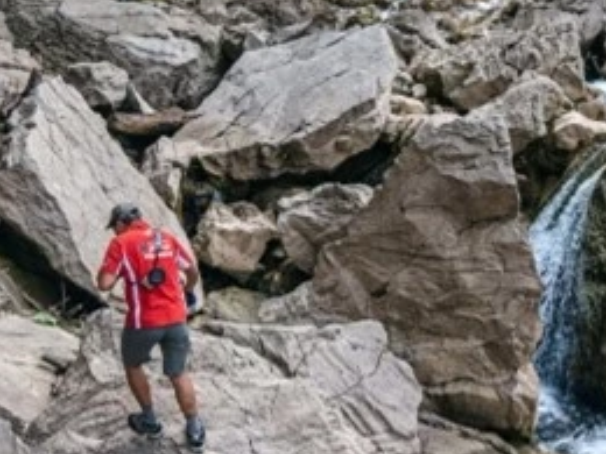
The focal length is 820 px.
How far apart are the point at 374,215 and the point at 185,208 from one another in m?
3.36

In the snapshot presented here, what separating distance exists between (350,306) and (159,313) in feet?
14.6

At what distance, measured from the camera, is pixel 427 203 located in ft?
34.1

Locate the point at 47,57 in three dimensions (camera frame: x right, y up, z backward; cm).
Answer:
(-461, 313, -1485)

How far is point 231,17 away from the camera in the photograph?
20.9 meters

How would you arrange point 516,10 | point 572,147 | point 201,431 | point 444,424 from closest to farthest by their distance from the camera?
point 201,431 < point 444,424 < point 572,147 < point 516,10

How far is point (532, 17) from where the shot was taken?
65.3ft

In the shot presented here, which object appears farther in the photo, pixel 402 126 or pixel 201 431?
pixel 402 126

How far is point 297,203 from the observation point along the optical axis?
39.9ft

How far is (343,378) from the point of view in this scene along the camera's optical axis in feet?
27.6

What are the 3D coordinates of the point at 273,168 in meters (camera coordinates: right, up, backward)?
(-0.43, 0.96, -12.87)

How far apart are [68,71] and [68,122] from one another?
3.19 meters

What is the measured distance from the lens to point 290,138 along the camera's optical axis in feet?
42.2

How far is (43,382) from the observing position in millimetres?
7756

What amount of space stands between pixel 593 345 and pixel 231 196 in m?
5.75

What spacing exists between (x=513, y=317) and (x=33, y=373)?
5.59 m

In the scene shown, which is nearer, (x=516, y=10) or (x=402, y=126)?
(x=402, y=126)

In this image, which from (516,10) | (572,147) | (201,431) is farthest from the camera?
(516,10)

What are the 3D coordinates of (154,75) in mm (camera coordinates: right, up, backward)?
(-2671, 2799, -14829)

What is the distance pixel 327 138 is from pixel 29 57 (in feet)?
16.5

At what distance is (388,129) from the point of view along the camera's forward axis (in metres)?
13.4

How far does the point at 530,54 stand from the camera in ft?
52.5

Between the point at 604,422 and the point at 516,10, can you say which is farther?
the point at 516,10
